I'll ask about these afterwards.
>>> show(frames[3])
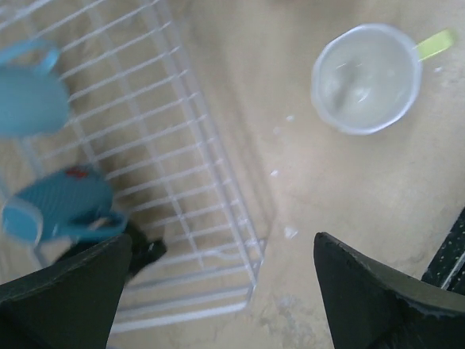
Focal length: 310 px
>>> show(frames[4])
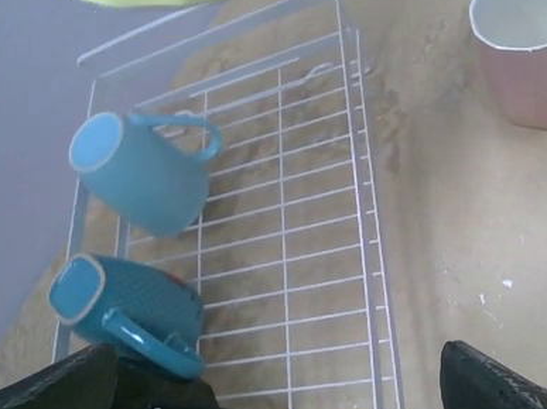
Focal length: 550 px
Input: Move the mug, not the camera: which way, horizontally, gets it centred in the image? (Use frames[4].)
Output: left
